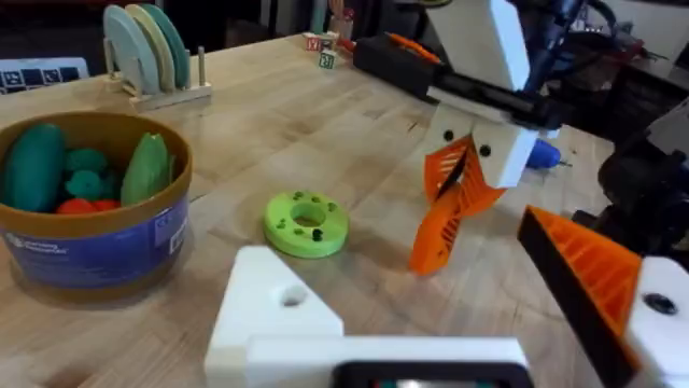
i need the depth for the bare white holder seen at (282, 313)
about 10.0 centimetres
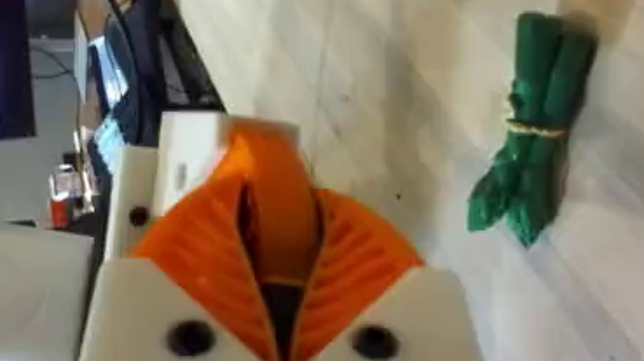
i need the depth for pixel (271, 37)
about 52.7 centimetres
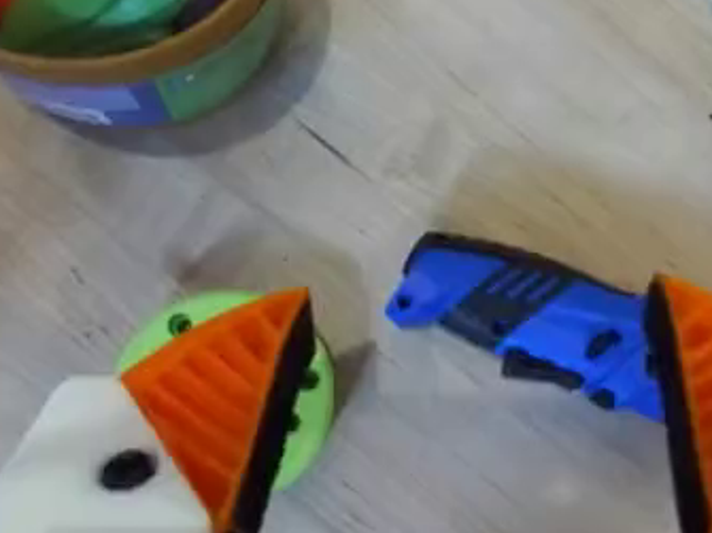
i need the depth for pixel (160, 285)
about 35.5 centimetres
